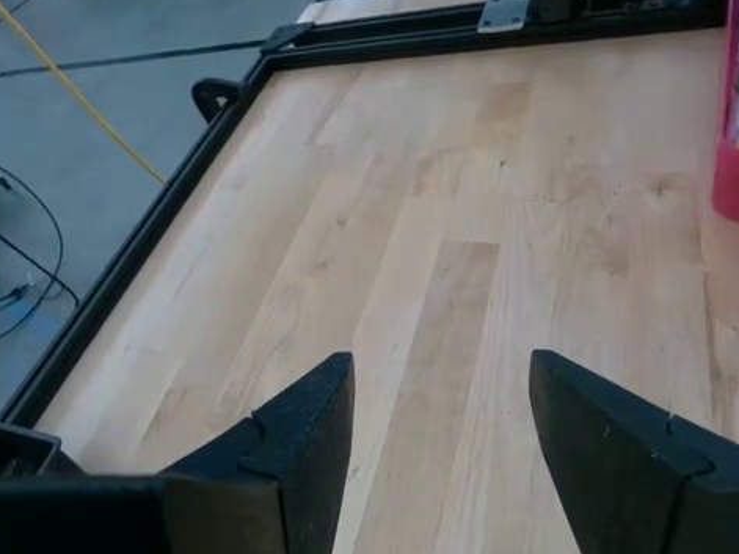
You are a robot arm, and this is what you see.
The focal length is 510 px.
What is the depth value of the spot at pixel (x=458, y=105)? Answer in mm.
Looking through the camera, the spot at pixel (x=458, y=105) is about 519 millimetres away.
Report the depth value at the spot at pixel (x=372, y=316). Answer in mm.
In this image, the depth of the spot at pixel (x=372, y=316) is roughly 390 millimetres.
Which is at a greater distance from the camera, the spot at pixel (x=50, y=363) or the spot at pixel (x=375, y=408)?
Ranking the spot at pixel (x=50, y=363) and the spot at pixel (x=375, y=408) by depth, the farther comes out as the spot at pixel (x=50, y=363).
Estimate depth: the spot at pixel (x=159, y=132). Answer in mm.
The spot at pixel (x=159, y=132) has a depth from the camera of 2485 millimetres.
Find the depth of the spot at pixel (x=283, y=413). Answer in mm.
By my estimate, the spot at pixel (x=283, y=413) is 76 millimetres from the camera.
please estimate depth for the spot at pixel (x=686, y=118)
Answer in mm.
Measured from the camera, the spot at pixel (x=686, y=118) is 415 millimetres away.
